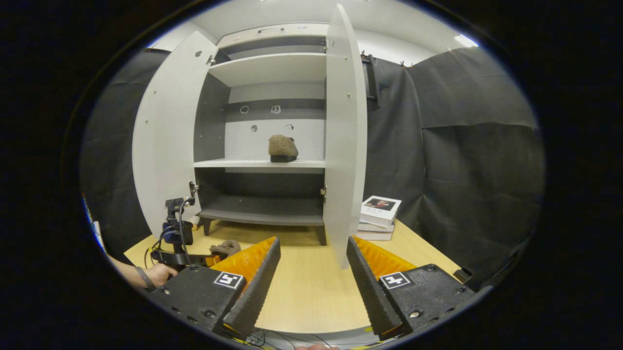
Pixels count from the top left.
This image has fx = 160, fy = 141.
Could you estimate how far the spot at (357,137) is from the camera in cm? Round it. 19 cm
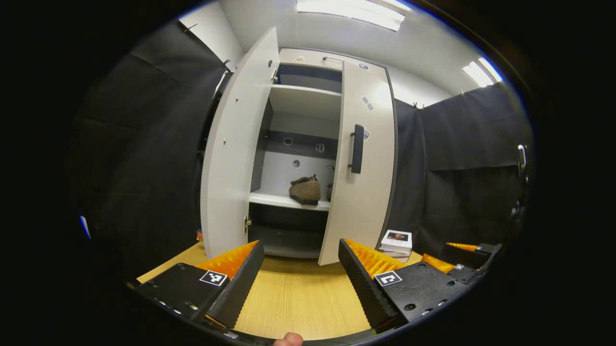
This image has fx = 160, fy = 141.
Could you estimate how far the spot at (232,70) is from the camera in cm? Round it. 89 cm
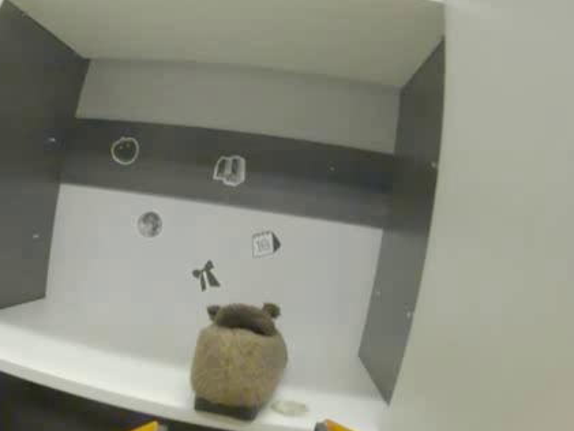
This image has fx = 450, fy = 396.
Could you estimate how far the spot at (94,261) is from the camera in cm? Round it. 61 cm
